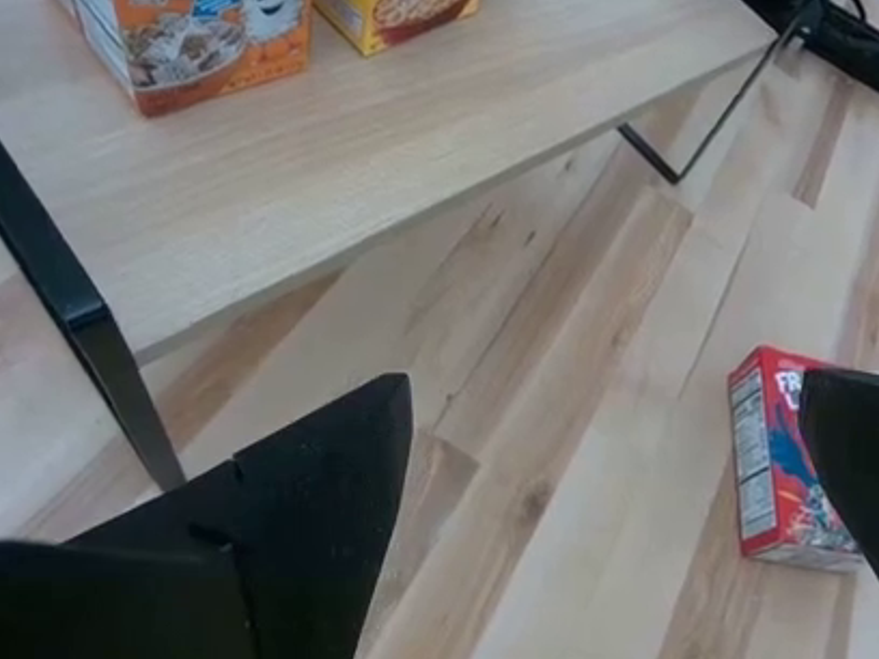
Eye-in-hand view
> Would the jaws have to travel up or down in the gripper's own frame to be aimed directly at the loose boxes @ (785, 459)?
down
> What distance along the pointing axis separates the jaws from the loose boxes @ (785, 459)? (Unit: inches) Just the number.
9.8
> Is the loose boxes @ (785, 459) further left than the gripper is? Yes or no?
No
